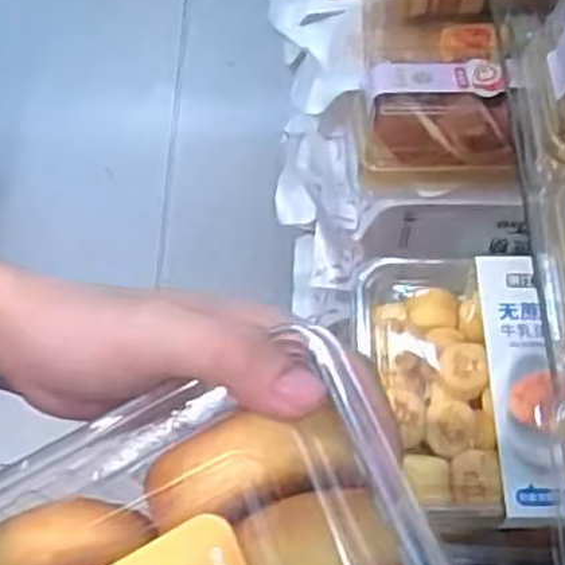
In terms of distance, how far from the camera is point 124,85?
1690 mm

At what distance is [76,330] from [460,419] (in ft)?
0.981

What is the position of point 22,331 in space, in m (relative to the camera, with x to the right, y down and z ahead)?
(-0.081, 0.015, 0.263)

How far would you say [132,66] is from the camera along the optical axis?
5.587 feet

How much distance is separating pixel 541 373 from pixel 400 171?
0.662 ft

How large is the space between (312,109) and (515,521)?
15.73 inches

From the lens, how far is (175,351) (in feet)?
0.757

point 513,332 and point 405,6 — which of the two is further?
point 405,6

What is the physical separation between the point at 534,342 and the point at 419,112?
0.197m

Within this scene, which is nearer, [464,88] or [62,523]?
[62,523]

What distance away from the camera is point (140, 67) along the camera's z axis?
5.548ft

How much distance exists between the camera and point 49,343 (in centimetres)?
25.6

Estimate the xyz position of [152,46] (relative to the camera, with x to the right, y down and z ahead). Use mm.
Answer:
(-264, -481, 1723)

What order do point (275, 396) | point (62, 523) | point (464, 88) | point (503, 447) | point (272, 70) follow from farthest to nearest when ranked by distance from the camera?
point (272, 70)
point (464, 88)
point (503, 447)
point (62, 523)
point (275, 396)

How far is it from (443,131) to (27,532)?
0.459 metres

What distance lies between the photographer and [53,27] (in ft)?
5.780

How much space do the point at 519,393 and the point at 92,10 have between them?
154.1cm

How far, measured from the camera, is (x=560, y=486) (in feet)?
1.539

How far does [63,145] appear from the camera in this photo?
65.85 inches

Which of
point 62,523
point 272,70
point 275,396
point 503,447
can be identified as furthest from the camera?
point 272,70

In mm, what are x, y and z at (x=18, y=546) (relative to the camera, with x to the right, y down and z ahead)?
(-76, 76, 244)

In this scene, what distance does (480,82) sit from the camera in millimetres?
635

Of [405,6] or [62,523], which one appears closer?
[62,523]
